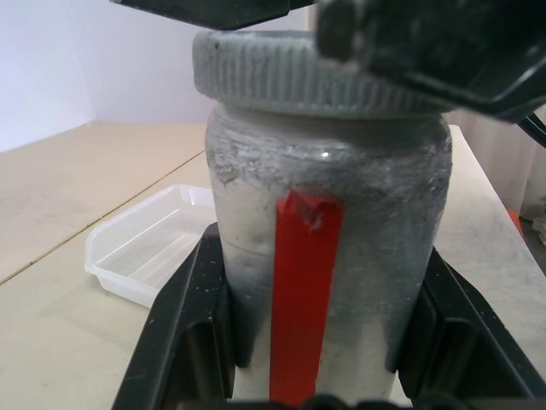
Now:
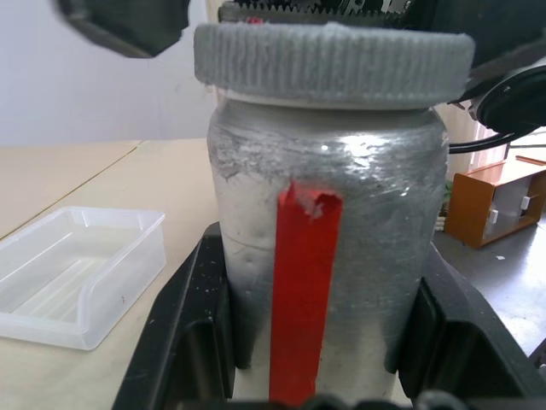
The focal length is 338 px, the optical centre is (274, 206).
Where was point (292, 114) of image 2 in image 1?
moved
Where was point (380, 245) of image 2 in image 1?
moved
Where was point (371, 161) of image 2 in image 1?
moved
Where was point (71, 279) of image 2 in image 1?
[176, 253]
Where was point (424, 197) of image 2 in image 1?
on the gripper
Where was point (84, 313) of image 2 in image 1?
hidden
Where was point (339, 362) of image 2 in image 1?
on the gripper
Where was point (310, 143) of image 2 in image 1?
moved
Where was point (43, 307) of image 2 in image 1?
[152, 274]
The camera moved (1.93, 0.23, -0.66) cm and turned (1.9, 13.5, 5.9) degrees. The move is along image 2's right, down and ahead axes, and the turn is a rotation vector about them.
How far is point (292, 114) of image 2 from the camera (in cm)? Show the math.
Match in image 1: it moved, so can't triangulate
Depth ≈ 5.4 cm
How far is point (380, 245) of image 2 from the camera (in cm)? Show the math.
Match in image 1: it moved, so can't triangulate
Depth ≈ 5.6 cm
